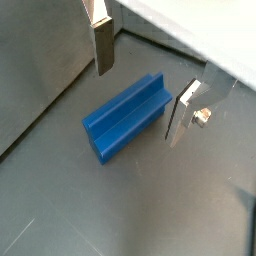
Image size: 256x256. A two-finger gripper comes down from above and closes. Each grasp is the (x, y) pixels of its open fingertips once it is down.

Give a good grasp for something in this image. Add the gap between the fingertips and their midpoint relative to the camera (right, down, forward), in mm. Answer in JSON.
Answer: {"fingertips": [[107, 100], [145, 154]], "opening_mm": 78, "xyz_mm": [0, -4, 191]}

